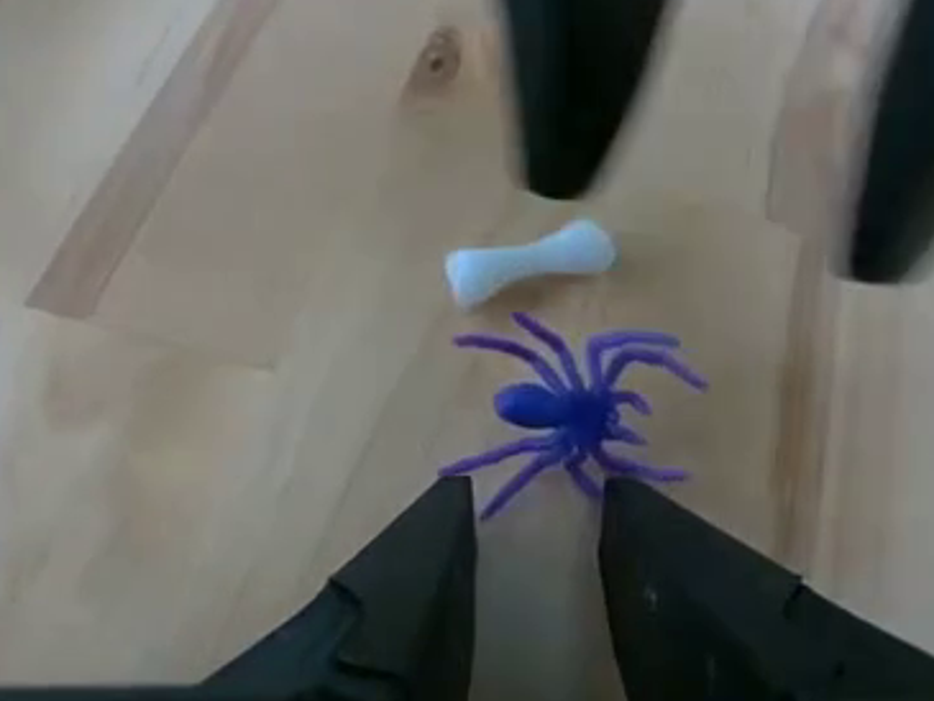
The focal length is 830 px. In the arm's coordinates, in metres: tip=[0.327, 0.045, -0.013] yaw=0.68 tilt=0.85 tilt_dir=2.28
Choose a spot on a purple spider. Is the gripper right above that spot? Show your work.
Purple spider: pixel (566, 410)
Where the gripper would land: (542, 515)
Gap right in the picture ≈ 0.004 m
Gap up in the picture ≈ 0.013 m
Picture right, in the arm's axes = (cos(yaw), sin(yaw)) = (cos(0.68), sin(0.68)) = (0.778, 0.629)
Picture up, in the arm's axes = (-sin(yaw), cos(yaw)) = (-0.629, 0.778)
Move = gap right × picture right + gap up × picture up = 0.004 × (0.778, 0.629) + 0.013 × (-0.629, 0.778) = (-0.005, 0.013) m
Target = tip + move = (0.327, 0.045) + (-0.005, 0.013) = (0.322, 0.058) m
Distance to move = √((-0.005)² + 0.013²) = 0.014 m
Lined up (within 0.02 m)? 0.014 < 0.02, so yes
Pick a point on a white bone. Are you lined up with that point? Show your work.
White bone: pixel (528, 264)
Where the gripper would land: (542, 515)
Gap right in the picture ≈ 0.000 m
Gap up in the picture ≈ 0.038 m
Picture right, in the arm's axes = (cos(yaw), sin(yaw)) = (cos(0.68), sin(0.68)) = (0.778, 0.629)
Picture up, in the arm's axes = (-sin(yaw), cos(yaw)) = (-0.629, 0.778)
Move = gap right × picture right + gap up × picture up = 0.000 × (0.778, 0.629) + 0.038 × (-0.629, 0.778) = (-0.024, 0.030) m
Target = tip + move = (0.327, 0.045) + (-0.024, 0.030) = (0.303, 0.075) m
Distance to move = √((-0.024)² + 0.030²) = 0.038 m
Lined up (within 0.02 m)? 0.038 ≥ 0.02, so no
